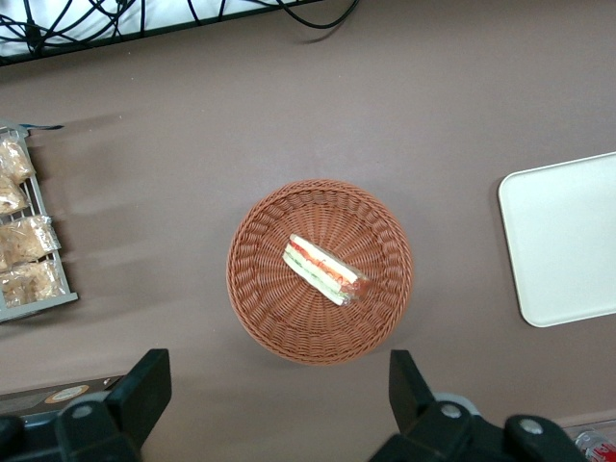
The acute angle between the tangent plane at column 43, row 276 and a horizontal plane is 17 degrees.
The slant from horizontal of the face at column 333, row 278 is 39 degrees.
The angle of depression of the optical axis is 88 degrees.
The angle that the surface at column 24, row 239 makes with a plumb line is 75 degrees.
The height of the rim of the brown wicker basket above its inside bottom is 46 millimeters.
